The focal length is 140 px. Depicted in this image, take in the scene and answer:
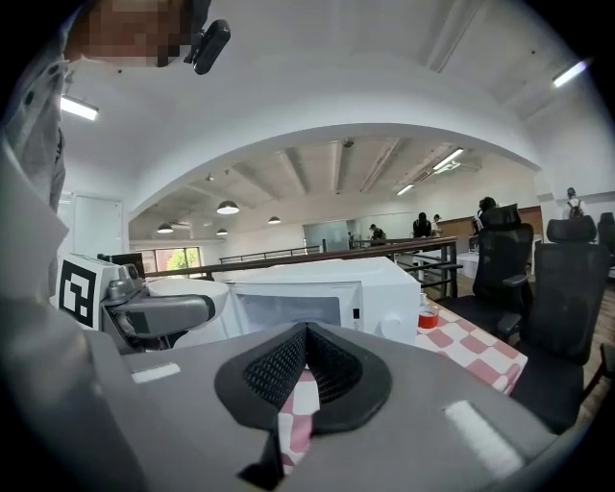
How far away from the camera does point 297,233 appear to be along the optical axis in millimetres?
5589

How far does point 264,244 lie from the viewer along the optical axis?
5623 millimetres

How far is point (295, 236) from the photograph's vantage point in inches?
220.50

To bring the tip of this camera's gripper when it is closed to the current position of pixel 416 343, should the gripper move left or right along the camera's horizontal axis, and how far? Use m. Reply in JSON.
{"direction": "right", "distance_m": 0.329}

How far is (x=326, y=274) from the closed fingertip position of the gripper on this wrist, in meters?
0.22

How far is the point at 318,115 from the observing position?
1079 mm

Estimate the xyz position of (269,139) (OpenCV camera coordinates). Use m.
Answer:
(-0.375, -1.045, 1.162)

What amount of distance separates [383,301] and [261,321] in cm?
39.7

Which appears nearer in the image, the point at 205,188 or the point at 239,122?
the point at 239,122

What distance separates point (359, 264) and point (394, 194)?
6.19 meters

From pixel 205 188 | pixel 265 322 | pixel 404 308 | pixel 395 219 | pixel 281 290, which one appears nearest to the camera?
pixel 404 308

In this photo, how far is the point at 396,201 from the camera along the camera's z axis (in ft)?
16.73

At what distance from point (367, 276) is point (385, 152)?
466.7cm

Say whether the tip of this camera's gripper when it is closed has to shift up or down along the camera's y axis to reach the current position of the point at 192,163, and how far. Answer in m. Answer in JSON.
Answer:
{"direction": "up", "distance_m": 1.051}

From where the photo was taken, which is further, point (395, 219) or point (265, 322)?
point (395, 219)

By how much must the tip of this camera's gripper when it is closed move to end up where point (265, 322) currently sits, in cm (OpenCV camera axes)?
(-14.2, 20.0, 35.2)

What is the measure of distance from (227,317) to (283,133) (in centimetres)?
149.1

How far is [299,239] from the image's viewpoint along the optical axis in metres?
5.59

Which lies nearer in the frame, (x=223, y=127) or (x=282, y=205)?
(x=223, y=127)

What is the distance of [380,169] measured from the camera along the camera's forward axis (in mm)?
4124

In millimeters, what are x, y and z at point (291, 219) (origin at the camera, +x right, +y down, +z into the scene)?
(-690, -1188, 5686)

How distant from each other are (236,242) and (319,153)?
14.769 ft

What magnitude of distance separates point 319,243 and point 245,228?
310.1 centimetres

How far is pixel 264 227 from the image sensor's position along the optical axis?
5.64 metres

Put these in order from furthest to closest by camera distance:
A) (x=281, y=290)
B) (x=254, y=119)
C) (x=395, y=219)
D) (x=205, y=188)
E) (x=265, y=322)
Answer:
(x=395, y=219) → (x=205, y=188) → (x=254, y=119) → (x=265, y=322) → (x=281, y=290)

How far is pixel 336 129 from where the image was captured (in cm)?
111.7

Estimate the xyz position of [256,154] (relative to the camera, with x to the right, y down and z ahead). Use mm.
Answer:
(-565, -1019, 1336)
